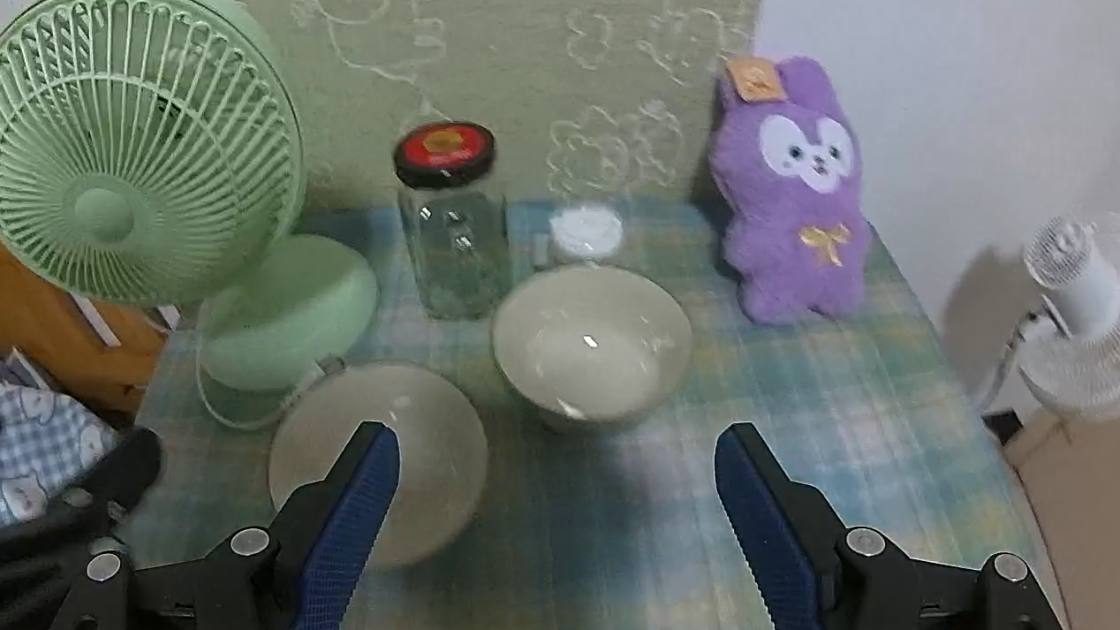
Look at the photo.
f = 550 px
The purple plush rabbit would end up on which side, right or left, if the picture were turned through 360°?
right

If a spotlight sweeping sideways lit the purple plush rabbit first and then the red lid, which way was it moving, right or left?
left

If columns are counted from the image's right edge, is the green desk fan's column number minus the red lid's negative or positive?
positive

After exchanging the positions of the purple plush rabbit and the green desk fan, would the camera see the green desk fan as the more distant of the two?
yes

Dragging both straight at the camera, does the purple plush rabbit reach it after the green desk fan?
yes

